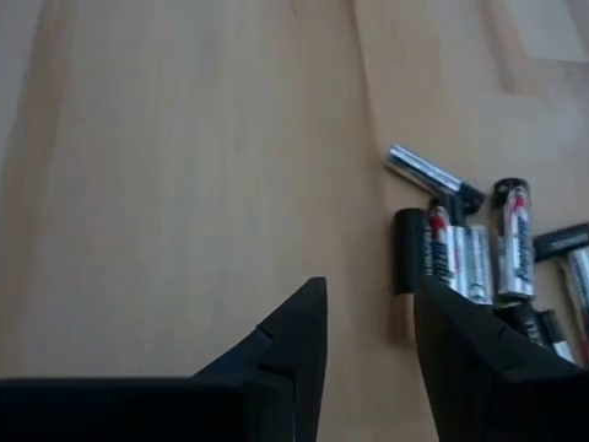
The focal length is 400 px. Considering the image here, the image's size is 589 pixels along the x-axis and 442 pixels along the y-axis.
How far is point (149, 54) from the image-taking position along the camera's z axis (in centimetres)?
17.0

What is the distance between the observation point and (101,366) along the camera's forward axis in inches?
4.87

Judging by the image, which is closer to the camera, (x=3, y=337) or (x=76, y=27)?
(x=3, y=337)

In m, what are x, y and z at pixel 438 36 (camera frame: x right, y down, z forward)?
(0.074, -0.094, 0.199)

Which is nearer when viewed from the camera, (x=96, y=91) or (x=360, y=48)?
(x=96, y=91)

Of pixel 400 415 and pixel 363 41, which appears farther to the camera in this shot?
pixel 363 41

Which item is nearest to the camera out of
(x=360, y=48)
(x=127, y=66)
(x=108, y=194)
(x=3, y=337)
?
(x=3, y=337)

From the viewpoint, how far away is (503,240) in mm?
147

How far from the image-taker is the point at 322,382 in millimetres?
92

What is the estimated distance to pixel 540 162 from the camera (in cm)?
17.6

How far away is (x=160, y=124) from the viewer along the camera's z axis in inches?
6.22

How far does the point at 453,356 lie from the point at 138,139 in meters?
0.132

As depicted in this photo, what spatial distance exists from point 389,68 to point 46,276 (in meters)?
0.162

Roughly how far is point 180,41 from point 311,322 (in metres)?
0.147

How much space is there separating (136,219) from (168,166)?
23mm

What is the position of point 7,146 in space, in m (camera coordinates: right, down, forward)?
(-0.100, -0.026, 0.147)

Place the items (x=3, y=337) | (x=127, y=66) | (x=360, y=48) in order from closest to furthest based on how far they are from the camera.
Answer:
(x=3, y=337), (x=127, y=66), (x=360, y=48)

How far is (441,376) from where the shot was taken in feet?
0.262

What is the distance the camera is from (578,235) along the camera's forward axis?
0.501ft

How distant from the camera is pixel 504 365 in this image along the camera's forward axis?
0.191 ft

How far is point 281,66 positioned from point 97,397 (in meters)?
0.163

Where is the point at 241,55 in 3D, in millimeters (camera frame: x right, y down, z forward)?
(-23, -72, 177)
